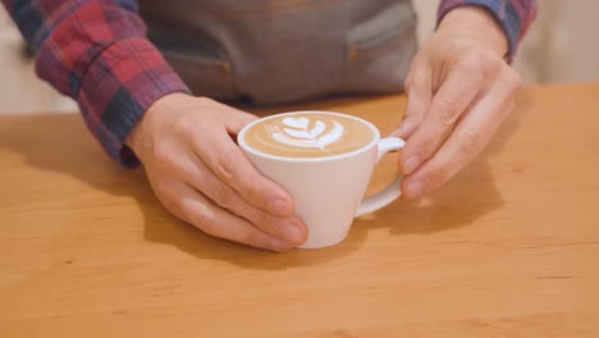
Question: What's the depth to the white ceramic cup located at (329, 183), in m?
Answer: 0.635 meters

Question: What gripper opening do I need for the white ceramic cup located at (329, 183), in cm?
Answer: 8.9 centimeters

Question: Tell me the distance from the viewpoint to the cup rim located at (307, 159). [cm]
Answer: 62.4 centimeters

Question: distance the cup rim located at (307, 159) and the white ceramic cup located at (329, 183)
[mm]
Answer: 24 millimeters

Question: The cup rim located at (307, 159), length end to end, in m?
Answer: 0.096 meters

